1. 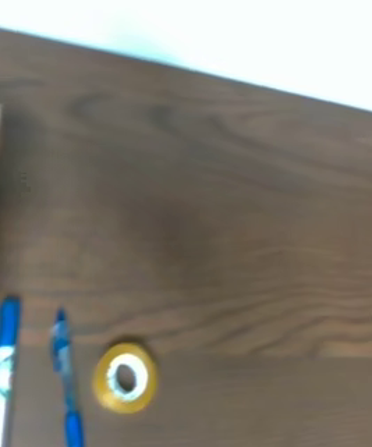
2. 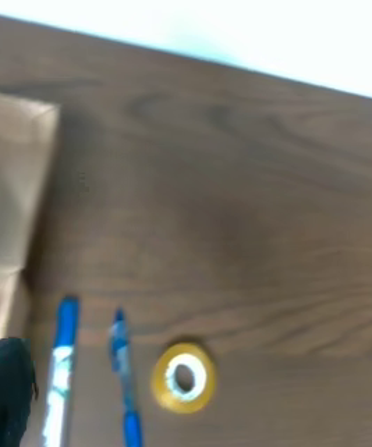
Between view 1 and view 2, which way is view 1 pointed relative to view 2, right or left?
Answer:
right
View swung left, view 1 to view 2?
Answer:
yes
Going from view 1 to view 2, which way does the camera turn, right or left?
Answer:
left
